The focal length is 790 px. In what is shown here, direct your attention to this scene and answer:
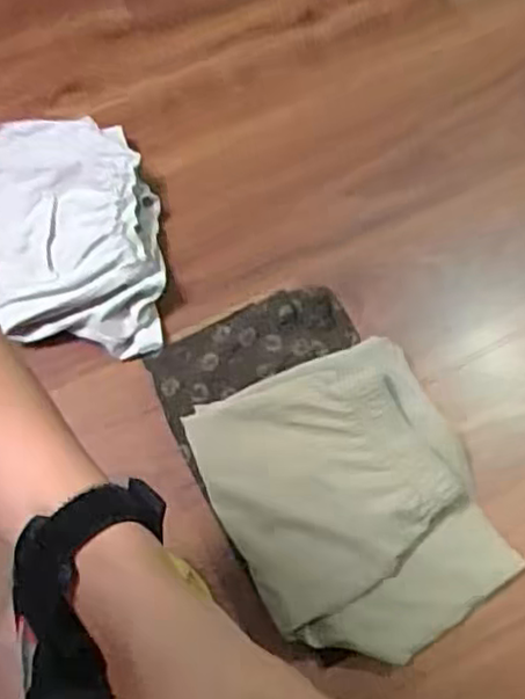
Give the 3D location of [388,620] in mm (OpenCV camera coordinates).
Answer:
(131, 281, 803)

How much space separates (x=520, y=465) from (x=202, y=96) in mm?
617

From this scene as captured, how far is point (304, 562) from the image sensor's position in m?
0.789

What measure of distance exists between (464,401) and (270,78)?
1.620 ft

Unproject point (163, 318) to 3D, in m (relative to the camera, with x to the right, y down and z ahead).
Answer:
(-0.117, -0.037, 0.942)

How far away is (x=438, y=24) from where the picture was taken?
1179 millimetres

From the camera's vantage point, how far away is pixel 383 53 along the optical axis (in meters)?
1.113

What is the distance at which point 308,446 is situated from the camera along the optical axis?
833 millimetres

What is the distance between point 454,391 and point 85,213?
0.488 m

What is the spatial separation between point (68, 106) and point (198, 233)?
271 mm

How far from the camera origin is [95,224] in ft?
3.044

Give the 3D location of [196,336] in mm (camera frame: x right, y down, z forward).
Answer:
(-76, -14, 905)

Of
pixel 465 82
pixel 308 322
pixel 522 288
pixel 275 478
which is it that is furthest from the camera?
pixel 465 82

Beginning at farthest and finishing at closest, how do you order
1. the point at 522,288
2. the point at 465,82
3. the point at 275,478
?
the point at 465,82
the point at 522,288
the point at 275,478

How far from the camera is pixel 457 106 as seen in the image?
1120mm

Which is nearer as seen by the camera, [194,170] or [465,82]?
[194,170]

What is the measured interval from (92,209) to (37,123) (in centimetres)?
14.9

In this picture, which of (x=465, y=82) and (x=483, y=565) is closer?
(x=483, y=565)

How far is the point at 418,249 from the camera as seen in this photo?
1.044 m

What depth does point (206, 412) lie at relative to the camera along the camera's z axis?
2.807ft

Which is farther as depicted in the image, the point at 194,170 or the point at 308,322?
the point at 194,170

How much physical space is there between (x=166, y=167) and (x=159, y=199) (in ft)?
0.248

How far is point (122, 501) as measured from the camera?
12.00 inches
